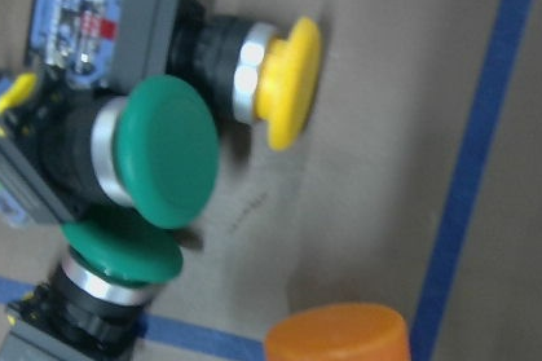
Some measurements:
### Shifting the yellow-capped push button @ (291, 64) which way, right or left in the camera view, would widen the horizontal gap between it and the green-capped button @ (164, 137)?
Right.

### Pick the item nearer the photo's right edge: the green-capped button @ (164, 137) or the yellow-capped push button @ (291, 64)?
The yellow-capped push button.

